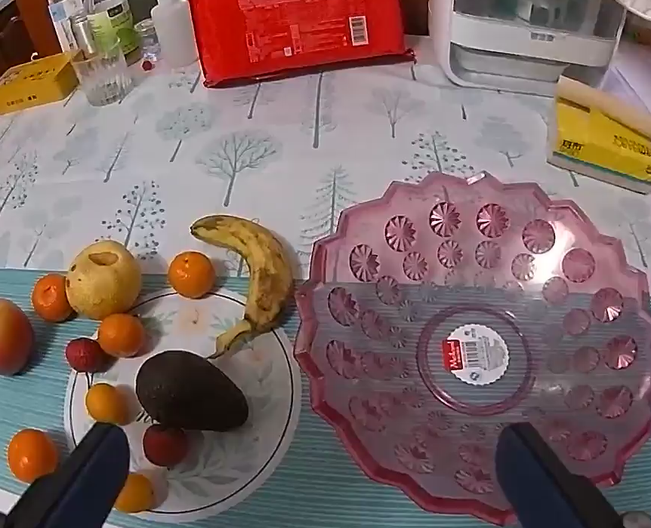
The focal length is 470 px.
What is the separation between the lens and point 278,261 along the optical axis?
15.15 inches

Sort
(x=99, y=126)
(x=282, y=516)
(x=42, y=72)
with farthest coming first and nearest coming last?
(x=42, y=72) → (x=99, y=126) → (x=282, y=516)

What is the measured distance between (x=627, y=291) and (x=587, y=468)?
0.153 meters

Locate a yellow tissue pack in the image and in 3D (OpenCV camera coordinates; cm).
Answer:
(607,140), at (31.8, -14.4, 43.9)

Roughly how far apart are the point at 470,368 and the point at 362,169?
0.247 metres

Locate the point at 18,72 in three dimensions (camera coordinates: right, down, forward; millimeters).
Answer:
(-563, -368, 665)

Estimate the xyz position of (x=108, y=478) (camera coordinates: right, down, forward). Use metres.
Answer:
(-0.051, 0.050, 0.092)

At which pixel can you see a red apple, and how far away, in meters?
[3, 336], 0.328 meters

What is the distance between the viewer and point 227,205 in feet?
1.532

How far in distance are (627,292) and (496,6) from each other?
0.377 metres

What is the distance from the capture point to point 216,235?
41.4 cm

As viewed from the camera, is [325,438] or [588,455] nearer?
[588,455]

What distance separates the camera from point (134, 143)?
549 millimetres

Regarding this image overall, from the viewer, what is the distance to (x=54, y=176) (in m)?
0.525

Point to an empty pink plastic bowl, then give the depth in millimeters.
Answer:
(478, 339), 357 millimeters

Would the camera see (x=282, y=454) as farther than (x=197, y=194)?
No

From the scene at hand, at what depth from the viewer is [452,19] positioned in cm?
50.0

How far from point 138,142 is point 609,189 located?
22.92 inches

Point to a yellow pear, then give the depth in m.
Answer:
[103, 279], 0.345 m

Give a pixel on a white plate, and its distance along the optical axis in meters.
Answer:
(266, 439), 0.321 meters

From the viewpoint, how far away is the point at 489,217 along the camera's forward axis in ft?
1.253

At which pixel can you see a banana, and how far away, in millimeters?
[260, 276], 376 millimeters

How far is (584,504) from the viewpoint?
0.231ft
